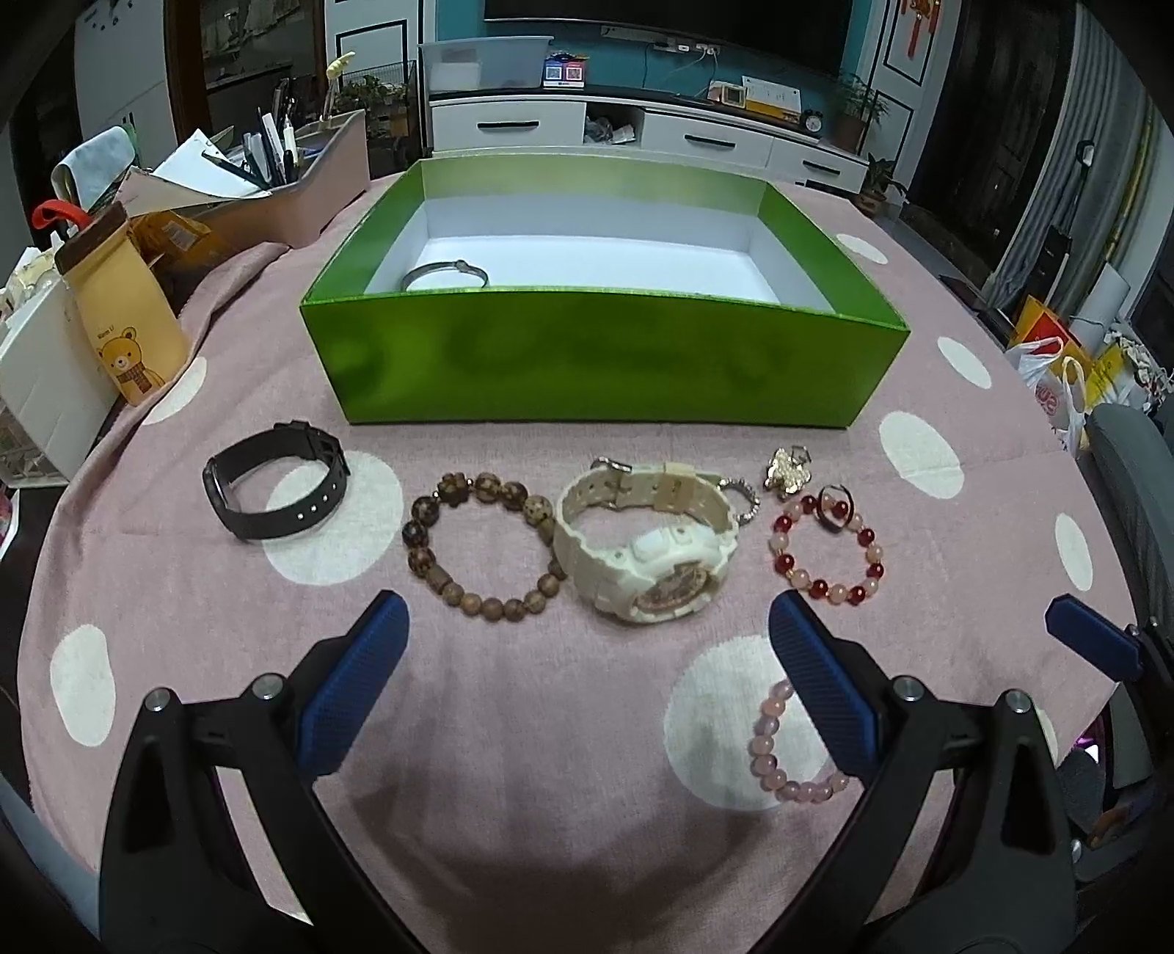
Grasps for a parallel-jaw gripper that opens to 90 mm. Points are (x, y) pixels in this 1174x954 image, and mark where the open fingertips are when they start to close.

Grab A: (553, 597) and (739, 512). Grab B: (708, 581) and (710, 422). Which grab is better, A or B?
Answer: A

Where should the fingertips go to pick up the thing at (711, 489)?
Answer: [[601, 646], [619, 456]]

